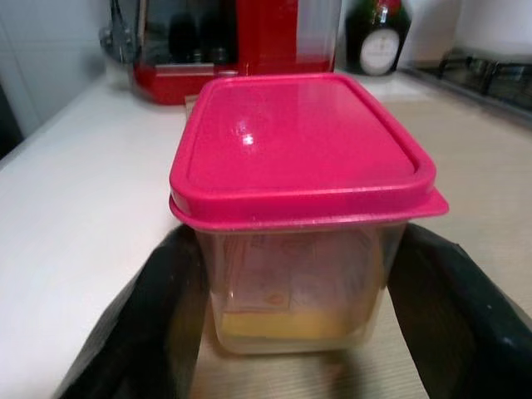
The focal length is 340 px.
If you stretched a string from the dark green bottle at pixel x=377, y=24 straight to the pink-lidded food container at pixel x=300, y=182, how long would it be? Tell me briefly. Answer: About 50.7cm, straight-line.
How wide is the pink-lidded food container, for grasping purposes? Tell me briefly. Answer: Best guess: 6.2cm.
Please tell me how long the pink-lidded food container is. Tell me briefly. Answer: Looks like 11.2cm.
